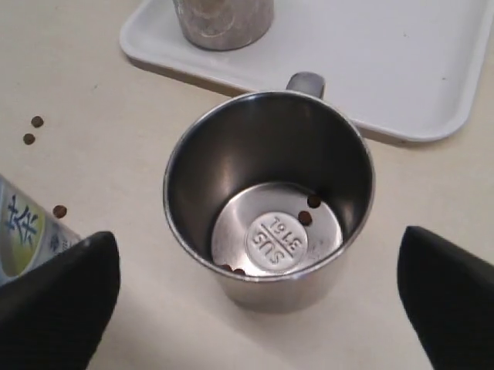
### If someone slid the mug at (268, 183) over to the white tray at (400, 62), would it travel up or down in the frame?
up

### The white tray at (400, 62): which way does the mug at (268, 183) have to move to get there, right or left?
right

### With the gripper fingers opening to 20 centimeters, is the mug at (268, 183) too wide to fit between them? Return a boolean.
false

